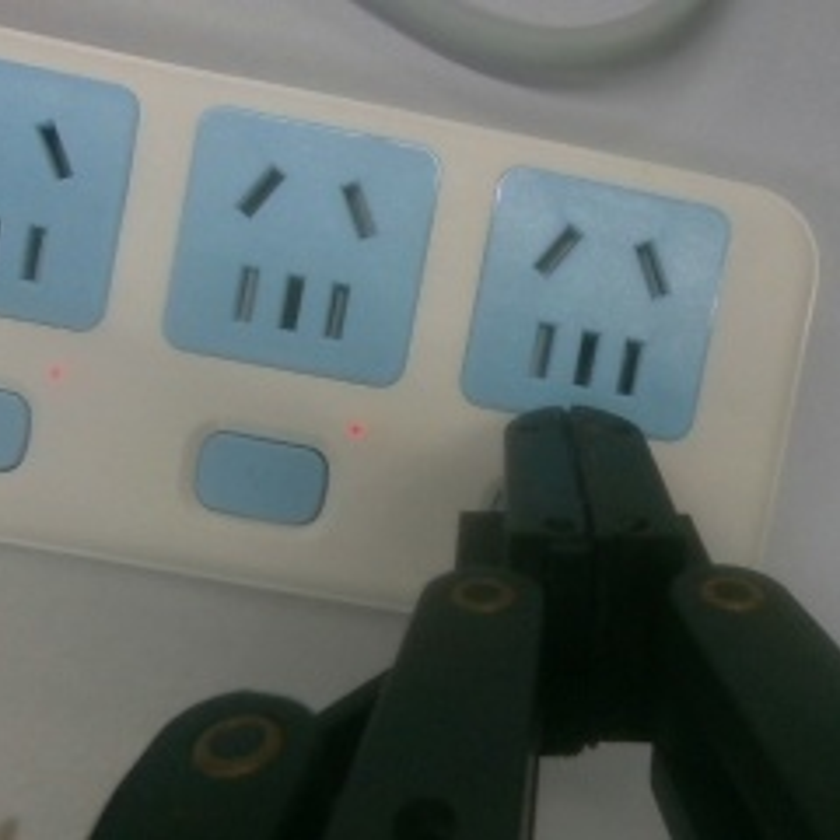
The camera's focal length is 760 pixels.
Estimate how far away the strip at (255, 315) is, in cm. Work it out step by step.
Actual size ≈ 6.8 cm
Edges: (210, 575), (296, 89)
Apparent size = √((296 − 210)² + (575 − 89)²) = 494 px
Distance = focal length × actual size ÷ apparent size = 760 × 6.8 ÷ 494 = 10.5 cm
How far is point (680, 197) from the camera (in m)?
0.108
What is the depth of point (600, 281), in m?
0.107
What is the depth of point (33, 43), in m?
0.102
